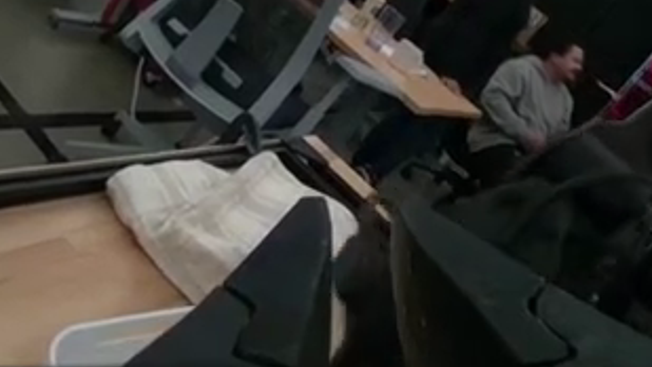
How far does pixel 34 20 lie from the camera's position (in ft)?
9.530

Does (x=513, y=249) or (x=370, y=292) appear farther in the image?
(x=370, y=292)

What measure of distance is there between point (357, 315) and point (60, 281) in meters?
0.219

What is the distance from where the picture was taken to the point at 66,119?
245.2 centimetres

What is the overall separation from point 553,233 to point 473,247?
327mm

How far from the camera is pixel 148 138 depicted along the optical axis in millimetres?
2694

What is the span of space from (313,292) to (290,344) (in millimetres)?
12

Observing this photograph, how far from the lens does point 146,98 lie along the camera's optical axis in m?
2.964

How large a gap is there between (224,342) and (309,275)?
0.68 inches

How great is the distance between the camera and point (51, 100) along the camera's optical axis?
249.5cm

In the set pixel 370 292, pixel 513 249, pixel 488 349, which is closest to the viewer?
pixel 488 349

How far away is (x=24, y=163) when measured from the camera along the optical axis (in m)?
2.101

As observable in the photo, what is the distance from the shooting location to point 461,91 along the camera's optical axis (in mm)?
2889

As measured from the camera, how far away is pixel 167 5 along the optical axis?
81.04 inches

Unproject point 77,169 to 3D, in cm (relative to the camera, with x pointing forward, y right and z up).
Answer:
(59.4, -21.9, 1.2)

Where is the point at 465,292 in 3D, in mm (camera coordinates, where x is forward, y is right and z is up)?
(75, 15, -12)

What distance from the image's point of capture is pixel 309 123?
222.9cm

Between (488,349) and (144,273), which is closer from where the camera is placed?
(488,349)

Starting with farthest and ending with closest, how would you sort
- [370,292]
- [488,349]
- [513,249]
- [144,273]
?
[144,273] → [370,292] → [513,249] → [488,349]

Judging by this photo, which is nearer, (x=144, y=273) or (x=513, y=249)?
(x=513, y=249)

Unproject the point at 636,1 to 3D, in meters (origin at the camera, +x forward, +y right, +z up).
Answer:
(4.570, 2.087, 1.232)

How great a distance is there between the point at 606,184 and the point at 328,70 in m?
1.828
